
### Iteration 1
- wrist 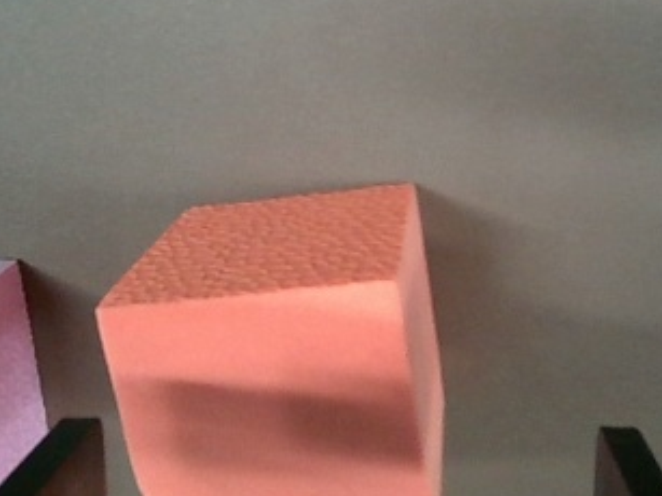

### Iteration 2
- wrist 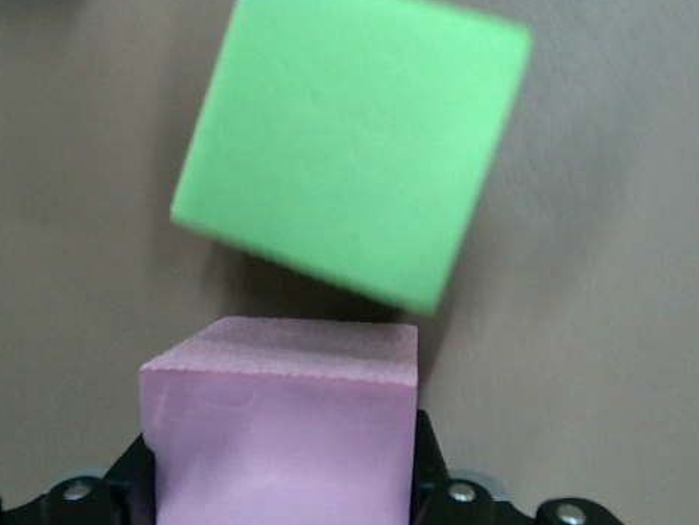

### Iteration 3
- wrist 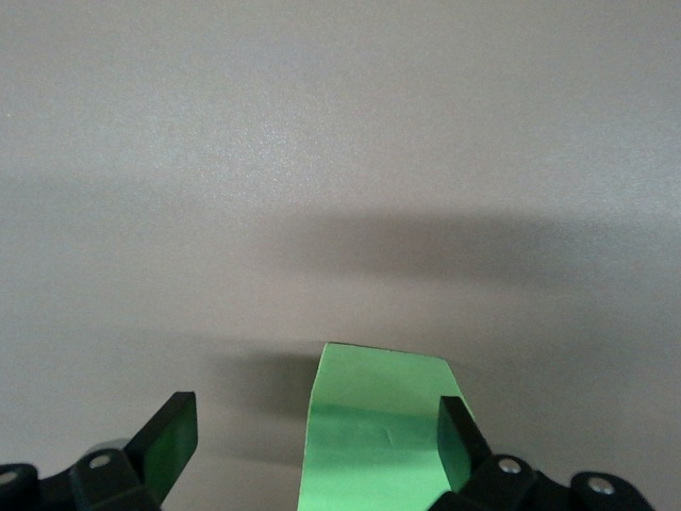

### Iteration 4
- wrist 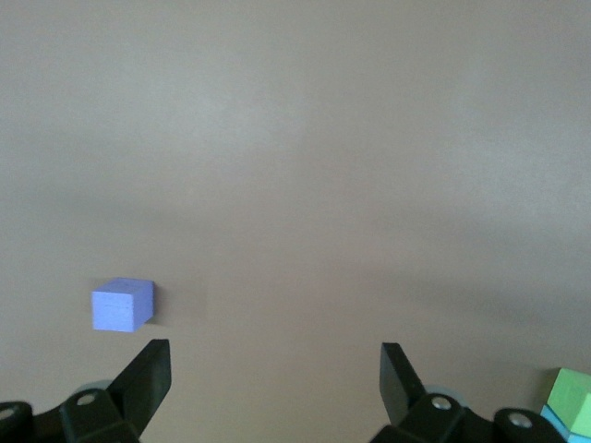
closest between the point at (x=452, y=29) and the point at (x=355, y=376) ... The point at (x=452, y=29)
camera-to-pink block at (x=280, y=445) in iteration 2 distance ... 0.127 m
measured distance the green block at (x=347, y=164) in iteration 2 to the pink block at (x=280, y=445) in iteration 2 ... 0.063 m
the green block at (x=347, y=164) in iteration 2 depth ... 0.122 m
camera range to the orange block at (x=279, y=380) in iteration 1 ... 0.162 m
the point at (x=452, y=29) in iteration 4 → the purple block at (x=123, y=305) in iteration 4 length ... 0.582 m
